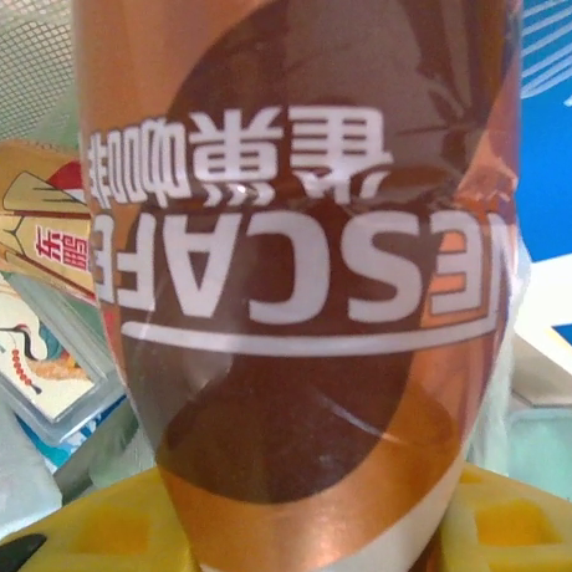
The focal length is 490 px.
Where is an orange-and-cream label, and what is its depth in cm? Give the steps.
Position in the image: (18, 218)
Endpoints: (19, 139), (26, 275)
Size in pixels = √((26 − 19)² + (275 − 139)²) = 136 px
True size ≈ 5.5 cm
Depth = focal length × true size / size in pixels = 490 × 5.5 / 136 = 19.8 cm
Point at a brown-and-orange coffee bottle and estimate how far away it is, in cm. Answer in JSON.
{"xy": [297, 311], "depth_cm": 5.4}
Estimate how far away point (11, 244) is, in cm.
18.6
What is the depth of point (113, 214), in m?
0.06
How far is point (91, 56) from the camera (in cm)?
6.1
